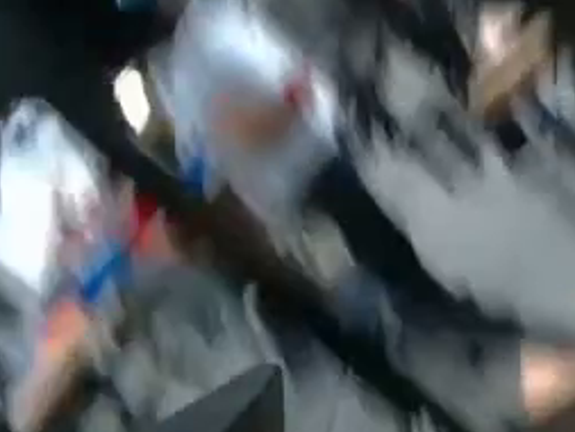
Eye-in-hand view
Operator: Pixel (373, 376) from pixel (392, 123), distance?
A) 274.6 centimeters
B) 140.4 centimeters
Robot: B)
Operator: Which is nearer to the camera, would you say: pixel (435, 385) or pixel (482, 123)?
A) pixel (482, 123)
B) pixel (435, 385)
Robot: B)
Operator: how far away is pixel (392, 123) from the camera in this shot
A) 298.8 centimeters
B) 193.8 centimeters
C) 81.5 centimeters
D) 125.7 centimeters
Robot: B)
